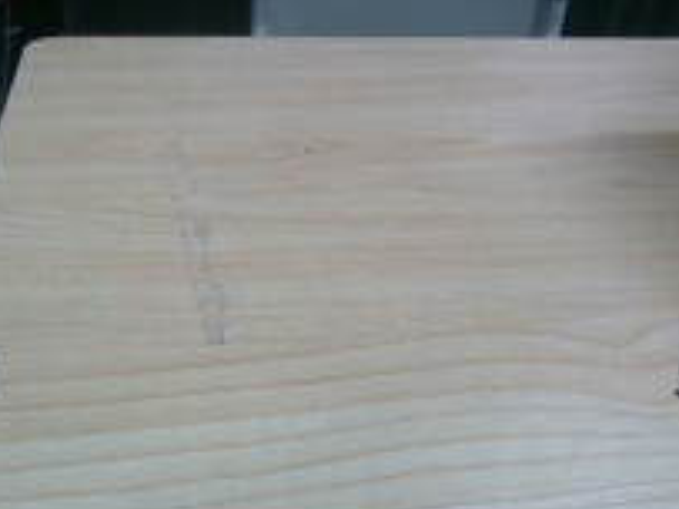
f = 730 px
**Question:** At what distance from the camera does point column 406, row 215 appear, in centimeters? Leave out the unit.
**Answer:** 32.2

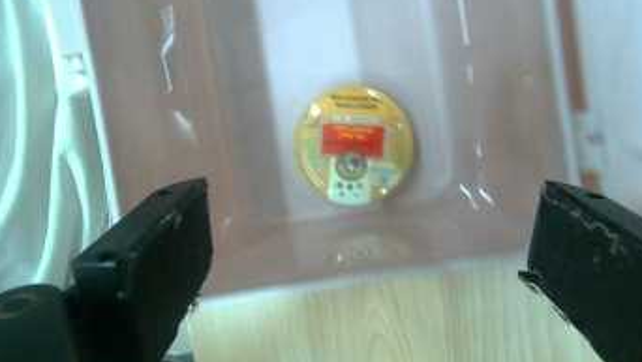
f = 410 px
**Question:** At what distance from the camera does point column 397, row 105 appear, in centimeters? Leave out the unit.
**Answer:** 25.7

